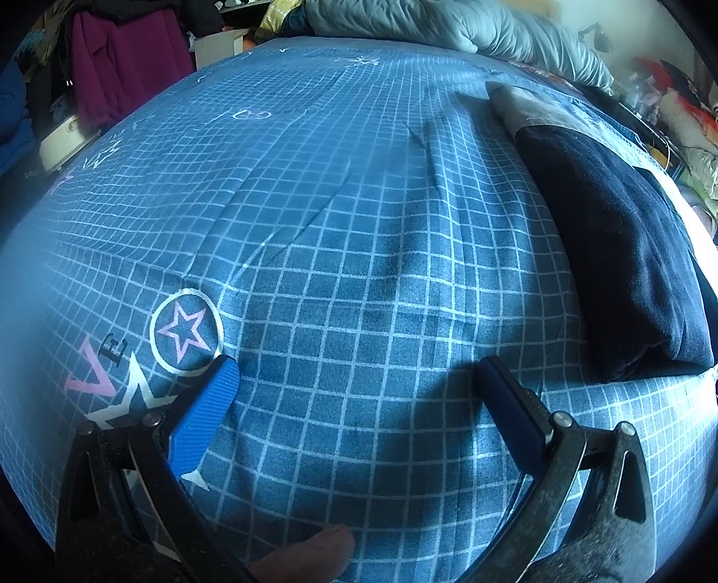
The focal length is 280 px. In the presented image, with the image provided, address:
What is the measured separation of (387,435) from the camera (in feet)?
0.313

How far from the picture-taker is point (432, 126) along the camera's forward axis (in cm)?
21.7

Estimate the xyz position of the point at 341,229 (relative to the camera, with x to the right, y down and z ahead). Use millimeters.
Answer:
(-8, -34, 145)

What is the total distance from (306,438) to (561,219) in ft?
0.592

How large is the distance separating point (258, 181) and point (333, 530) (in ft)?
0.642

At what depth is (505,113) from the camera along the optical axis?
0.215 meters

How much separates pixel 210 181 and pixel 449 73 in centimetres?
48.1

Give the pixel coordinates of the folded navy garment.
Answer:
(628,251)

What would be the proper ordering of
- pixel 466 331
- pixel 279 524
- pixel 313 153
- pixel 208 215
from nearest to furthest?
pixel 279 524, pixel 466 331, pixel 208 215, pixel 313 153

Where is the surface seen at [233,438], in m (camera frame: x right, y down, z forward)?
(-0.049, 0.058, 0.092)

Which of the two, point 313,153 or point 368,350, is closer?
point 368,350

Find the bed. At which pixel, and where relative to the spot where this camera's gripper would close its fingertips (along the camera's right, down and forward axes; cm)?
(359, 202), offset (0.2, -8.8, 2.6)

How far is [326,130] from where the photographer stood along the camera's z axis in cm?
20.9

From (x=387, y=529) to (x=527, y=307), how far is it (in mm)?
119

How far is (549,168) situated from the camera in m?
0.148

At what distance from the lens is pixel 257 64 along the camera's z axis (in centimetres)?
39.4

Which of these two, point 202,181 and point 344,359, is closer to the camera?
point 344,359

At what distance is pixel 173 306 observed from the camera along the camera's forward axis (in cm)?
11.9

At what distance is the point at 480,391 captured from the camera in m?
0.101
